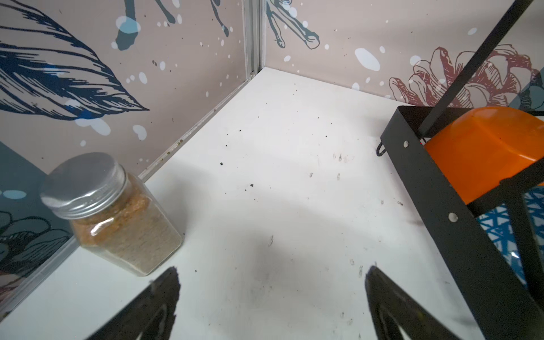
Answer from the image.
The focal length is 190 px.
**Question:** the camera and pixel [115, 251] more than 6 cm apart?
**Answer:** yes

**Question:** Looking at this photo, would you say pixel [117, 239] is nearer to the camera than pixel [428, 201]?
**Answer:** yes

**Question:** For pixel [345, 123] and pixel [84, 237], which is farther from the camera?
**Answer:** Of pixel [345, 123] and pixel [84, 237], the more remote from the camera is pixel [345, 123].

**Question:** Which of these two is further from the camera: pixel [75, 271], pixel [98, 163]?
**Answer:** In this photo, of pixel [75, 271] and pixel [98, 163], the more distant one is pixel [75, 271].

